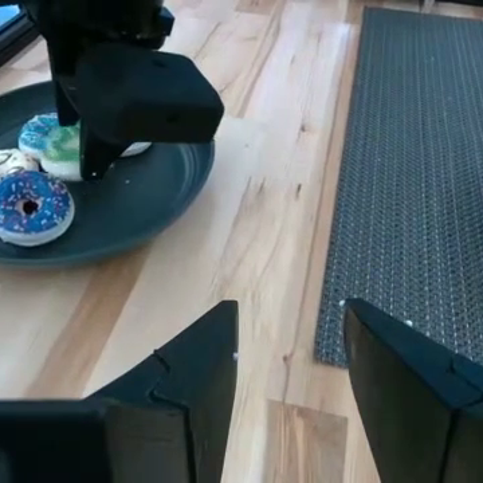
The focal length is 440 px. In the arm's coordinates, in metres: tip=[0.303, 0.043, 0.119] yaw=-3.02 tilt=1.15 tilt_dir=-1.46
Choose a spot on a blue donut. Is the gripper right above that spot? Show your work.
Blue donut: at (30, 201)
Where the gripper would land: (269, 479)
Gap right in the image: about -0.144 m
Gap up in the image: about 0.140 m
Image right, in the arm's axes = (cos(yaw), sin(yaw)) = (cos(-3.02), sin(-3.02)) = (-0.993, -0.121)
Image up, in the arm's axes = (-sin(yaw), cos(yaw)) = (0.121, -0.993)
Move = gap right * image right + gap up * image up = -0.144 * (-0.993, -0.121) + 0.140 * (0.121, -0.993) = (0.160, -0.122) m
Goal = tip + move = (0.303, 0.043) + (0.160, -0.122) = (0.463, -0.079) m
Distance to move = sqrt(0.160^2 + (-0.122)^2) = 0.201 m
Lined up (within 0.02 m)? 0.201 >= 0.02, so no
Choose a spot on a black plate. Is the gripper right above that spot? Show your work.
Black plate: at (132, 203)
Where the gripper would land: (269, 479)
Gap right in the image: about -0.091 m
Gap up in the image: about 0.163 m
Image right, in the arm's axes = (cos(yaw), sin(yaw)) = (cos(-3.02), sin(-3.02)) = (-0.993, -0.121)
Image up, in the arm's axes = (-sin(yaw), cos(yaw)) = (0.121, -0.993)
Move = gap right * image right + gap up * image up = -0.091 * (-0.993, -0.121) + 0.163 * (0.121, -0.993) = (0.110, -0.151) m
Goal = tip + move = (0.303, 0.043) + (0.110, -0.151) = (0.413, -0.108) m
Distance to move = sqrt(0.110^2 + (-0.151)^2) = 0.187 m
Lined up (within 0.02 m)? 0.187 >= 0.02, so no
